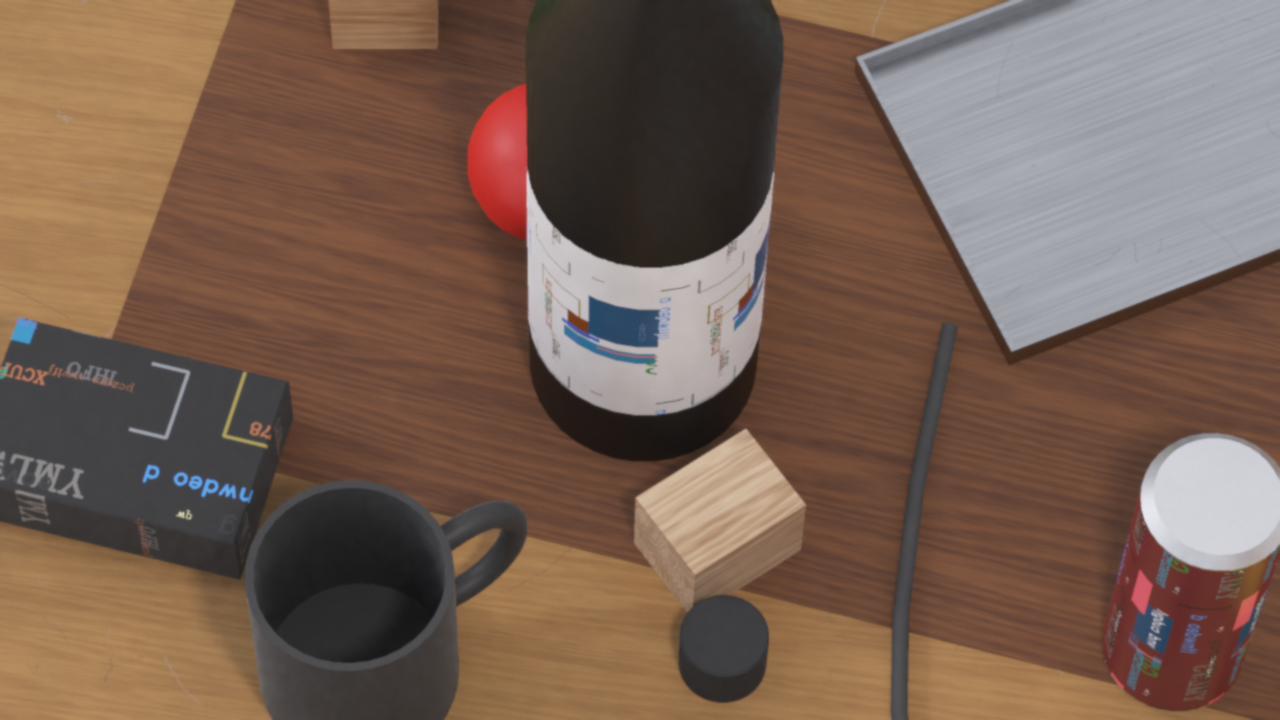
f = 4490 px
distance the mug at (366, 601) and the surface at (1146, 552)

1.0ft

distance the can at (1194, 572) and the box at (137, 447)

1.3ft

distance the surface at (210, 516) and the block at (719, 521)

0.6ft

